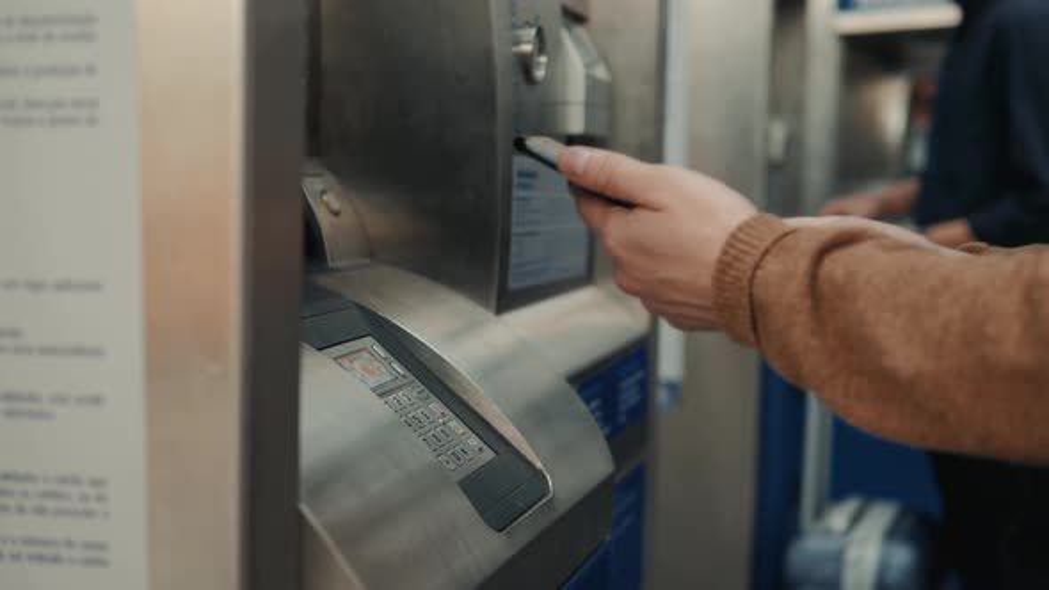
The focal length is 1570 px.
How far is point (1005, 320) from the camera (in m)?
0.958
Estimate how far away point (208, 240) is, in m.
0.817
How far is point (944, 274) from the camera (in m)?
0.975
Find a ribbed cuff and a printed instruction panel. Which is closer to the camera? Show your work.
Ribbed cuff: pixel (744, 274), depth ≈ 101.4 cm
Printed instruction panel: pixel (544, 230), depth ≈ 139.0 cm
Compare the depths: 101.4 < 139.0
Answer: ribbed cuff
